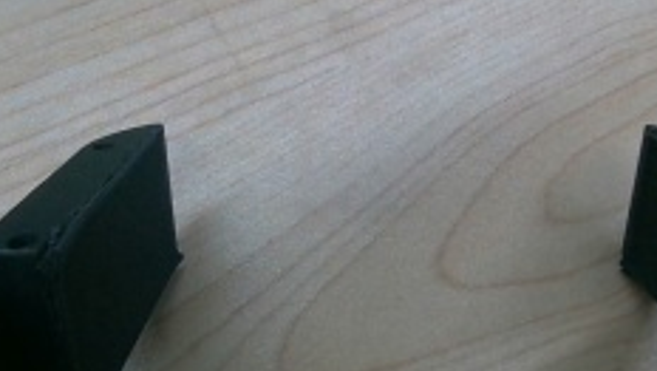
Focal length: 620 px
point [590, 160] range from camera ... 4 inches
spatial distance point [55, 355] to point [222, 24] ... 3 inches
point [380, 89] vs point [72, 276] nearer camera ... Point [72, 276]
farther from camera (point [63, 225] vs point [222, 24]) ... Point [222, 24]
